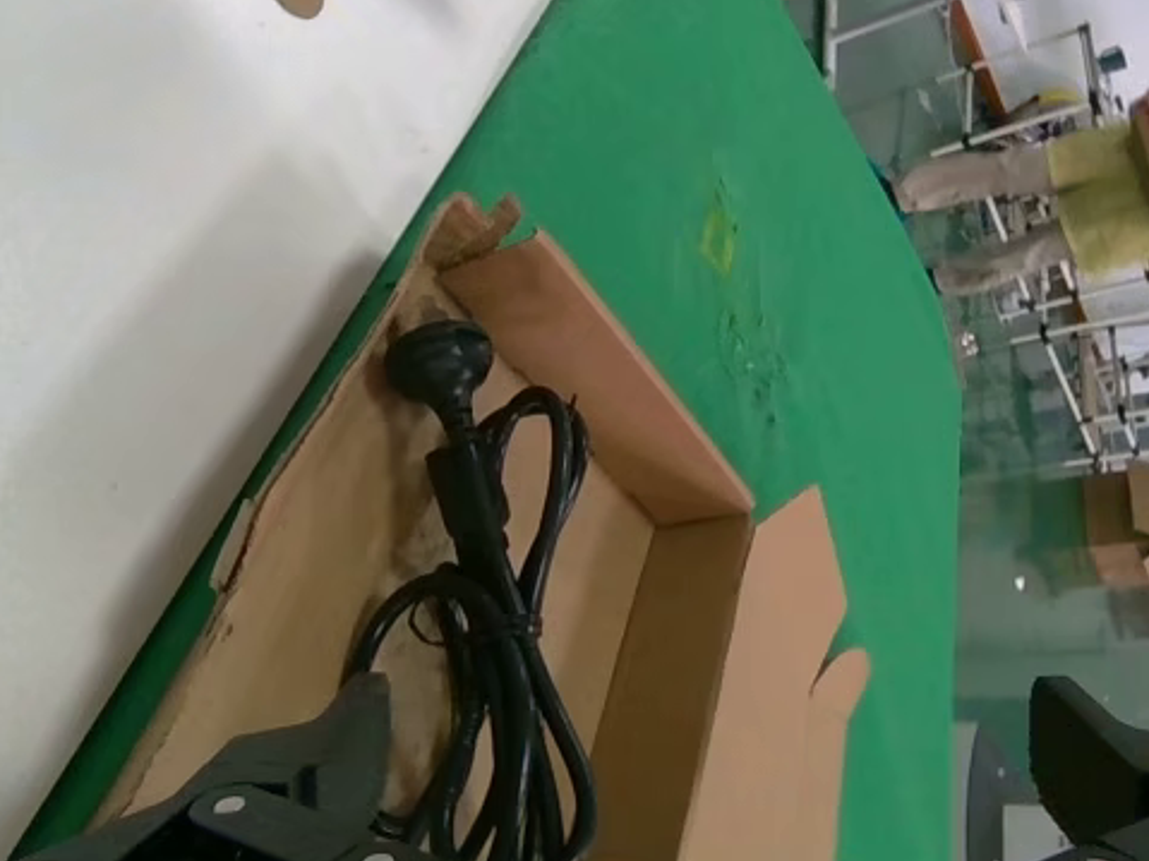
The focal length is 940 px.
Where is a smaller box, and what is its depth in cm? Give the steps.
Position in the image: (1133, 552)
Opposite edges: (1118, 474), (1140, 585)
Span in pixels = sqrt((1140 - 1118)^2 + (585 - 474)^2) = 113 px
Physical span ≈ 56.7 cm
Distance = focal length * physical span / span in pixels = 940 * 56.7 / 113 = 471.7 cm
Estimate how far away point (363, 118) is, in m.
0.364
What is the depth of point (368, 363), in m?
0.331
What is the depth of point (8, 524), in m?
0.232
